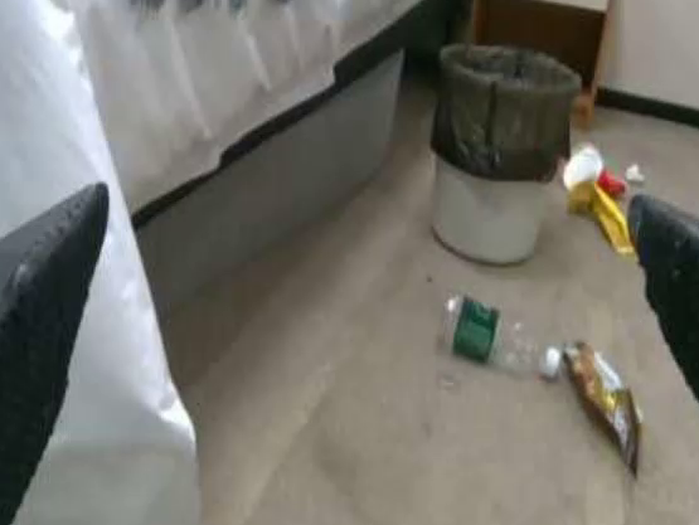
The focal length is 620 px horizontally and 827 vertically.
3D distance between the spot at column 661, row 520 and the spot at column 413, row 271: 0.47 m
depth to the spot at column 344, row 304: 0.97 m
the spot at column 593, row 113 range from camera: 2.01 m
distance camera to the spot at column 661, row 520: 0.73 m
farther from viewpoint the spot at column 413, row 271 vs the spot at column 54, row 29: the spot at column 413, row 271
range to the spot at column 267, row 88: 0.77 m
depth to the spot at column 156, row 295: 0.83 m
